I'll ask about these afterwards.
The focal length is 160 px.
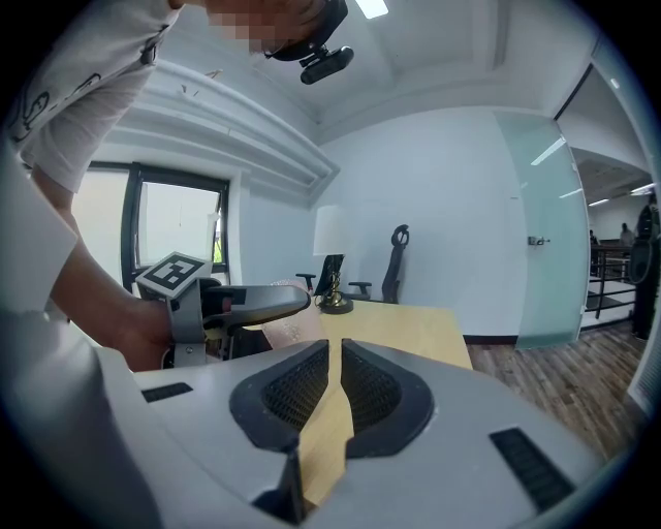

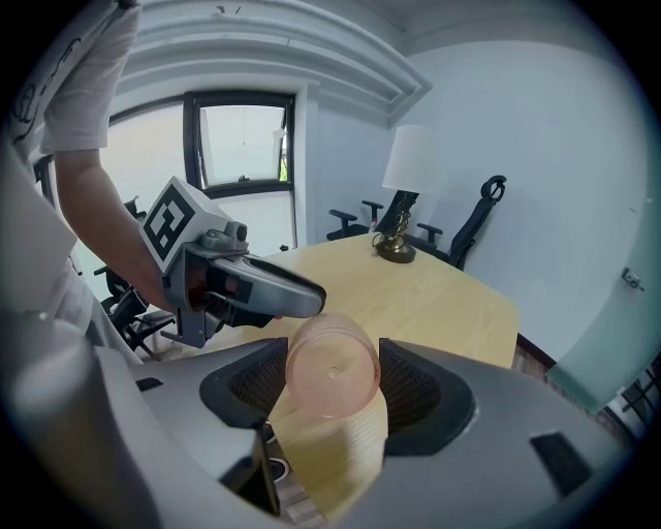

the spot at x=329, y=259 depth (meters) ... 0.46
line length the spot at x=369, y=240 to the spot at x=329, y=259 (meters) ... 0.23
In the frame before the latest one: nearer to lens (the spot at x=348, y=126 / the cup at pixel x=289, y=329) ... cup at pixel x=289, y=329
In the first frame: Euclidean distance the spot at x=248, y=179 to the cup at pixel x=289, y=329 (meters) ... 1.59
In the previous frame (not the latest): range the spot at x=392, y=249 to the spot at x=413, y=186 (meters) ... 0.67
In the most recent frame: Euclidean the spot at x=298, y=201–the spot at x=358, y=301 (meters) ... 1.33
